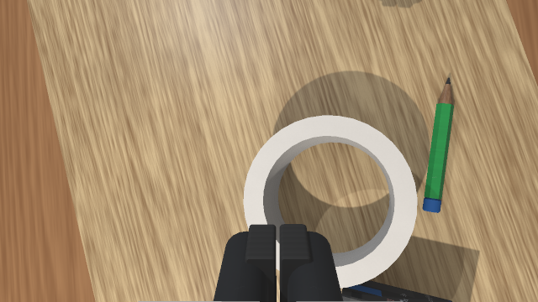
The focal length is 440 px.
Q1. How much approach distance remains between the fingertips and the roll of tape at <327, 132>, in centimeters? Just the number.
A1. 14.0

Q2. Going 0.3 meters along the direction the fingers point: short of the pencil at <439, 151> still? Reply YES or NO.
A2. NO.

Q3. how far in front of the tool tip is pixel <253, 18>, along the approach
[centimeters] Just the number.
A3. 22.5

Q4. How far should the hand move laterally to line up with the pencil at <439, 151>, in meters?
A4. right: 0.103

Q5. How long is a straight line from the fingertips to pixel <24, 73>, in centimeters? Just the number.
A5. 32.5

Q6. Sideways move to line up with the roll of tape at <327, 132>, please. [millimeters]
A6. right: 29

